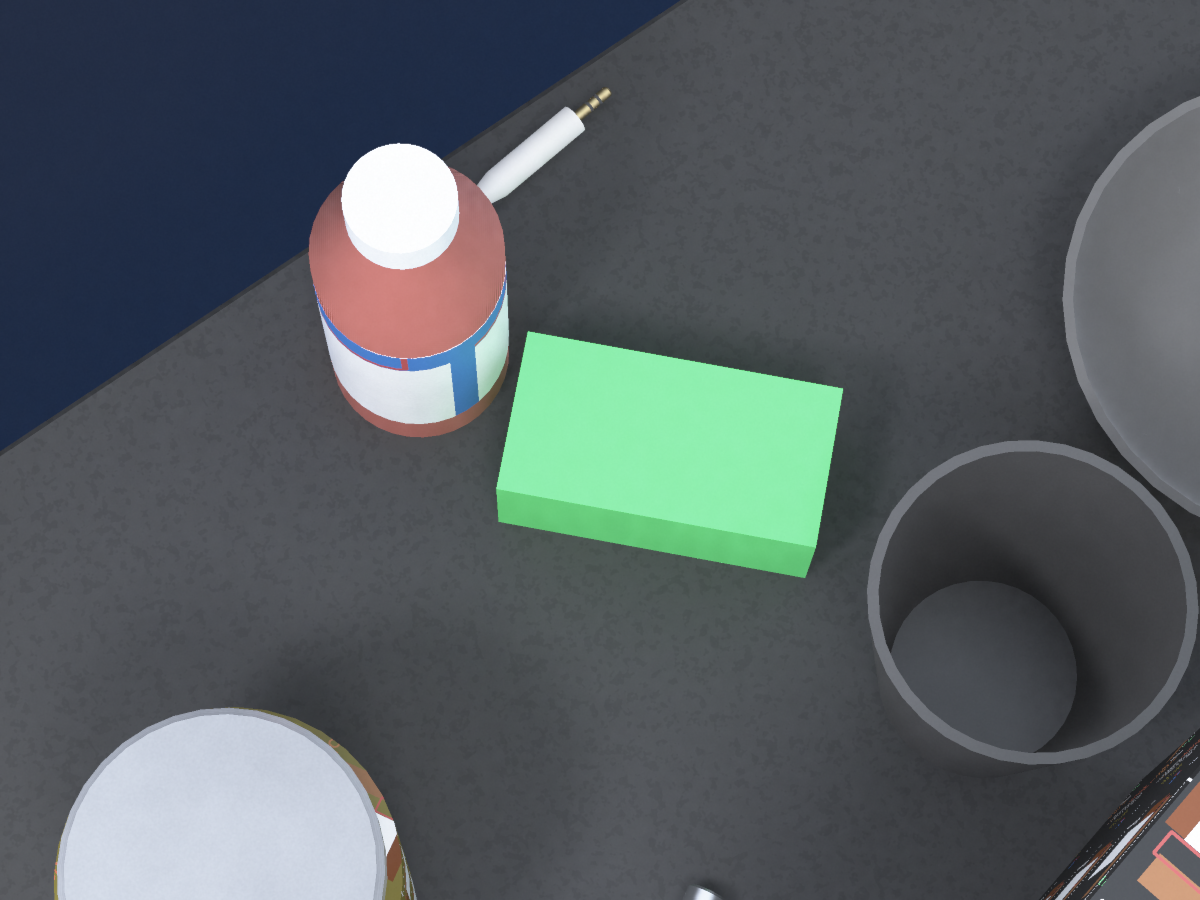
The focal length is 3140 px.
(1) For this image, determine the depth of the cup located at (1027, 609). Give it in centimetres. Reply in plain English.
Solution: The picture puts the cup located at (1027, 609) at a depth of 92.0 cm.
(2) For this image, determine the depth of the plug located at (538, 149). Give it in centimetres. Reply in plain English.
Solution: The picture puts the plug located at (538, 149) at a depth of 95.0 cm.
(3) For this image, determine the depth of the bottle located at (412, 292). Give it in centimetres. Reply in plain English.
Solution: The picture puts the bottle located at (412, 292) at a depth of 83.0 cm.
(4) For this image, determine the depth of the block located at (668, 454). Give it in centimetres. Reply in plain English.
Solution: The picture puts the block located at (668, 454) at a depth of 89.5 cm.
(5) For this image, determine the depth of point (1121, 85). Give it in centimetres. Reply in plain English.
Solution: The picture puts point (1121, 85) at a depth of 96.8 cm.
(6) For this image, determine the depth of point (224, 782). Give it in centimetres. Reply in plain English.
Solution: The picture puts point (224, 782) at a depth of 78.2 cm.
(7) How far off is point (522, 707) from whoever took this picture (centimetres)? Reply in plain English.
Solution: The estimated depth of point (522, 707) from the camera is 91.4 cm.
